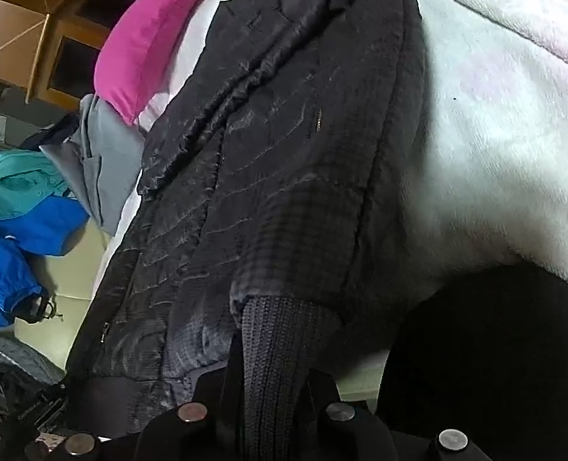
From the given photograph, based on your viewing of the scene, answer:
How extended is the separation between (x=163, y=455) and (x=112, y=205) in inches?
35.69

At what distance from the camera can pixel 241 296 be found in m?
0.108

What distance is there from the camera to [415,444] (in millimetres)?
71

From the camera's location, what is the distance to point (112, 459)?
0.205ft

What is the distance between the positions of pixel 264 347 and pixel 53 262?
91.6 centimetres

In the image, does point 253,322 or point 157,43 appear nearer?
point 253,322

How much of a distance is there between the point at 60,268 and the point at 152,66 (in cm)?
54.3

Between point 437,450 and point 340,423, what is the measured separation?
0.023 metres

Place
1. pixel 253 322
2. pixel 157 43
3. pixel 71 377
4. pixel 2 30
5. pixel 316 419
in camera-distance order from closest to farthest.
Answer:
1. pixel 316 419
2. pixel 253 322
3. pixel 71 377
4. pixel 157 43
5. pixel 2 30

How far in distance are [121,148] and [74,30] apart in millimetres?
493

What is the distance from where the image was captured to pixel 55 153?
0.908 meters

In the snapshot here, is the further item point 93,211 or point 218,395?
point 93,211

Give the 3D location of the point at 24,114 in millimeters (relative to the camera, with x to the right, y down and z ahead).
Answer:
(-2626, -1228, 2954)

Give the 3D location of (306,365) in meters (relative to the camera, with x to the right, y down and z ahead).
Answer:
(0.006, 0.036, 0.094)

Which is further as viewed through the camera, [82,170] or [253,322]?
[82,170]

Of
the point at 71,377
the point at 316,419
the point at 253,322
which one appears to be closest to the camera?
the point at 316,419

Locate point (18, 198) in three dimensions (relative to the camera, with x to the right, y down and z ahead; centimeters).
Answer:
(-76.2, -10.0, 85.8)

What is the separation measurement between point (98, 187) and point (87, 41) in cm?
52.4

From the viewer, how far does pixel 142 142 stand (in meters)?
0.840

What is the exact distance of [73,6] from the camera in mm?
880

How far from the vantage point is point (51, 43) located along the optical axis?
907 mm

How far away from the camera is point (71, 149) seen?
94.9 cm

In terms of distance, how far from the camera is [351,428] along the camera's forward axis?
7.2cm
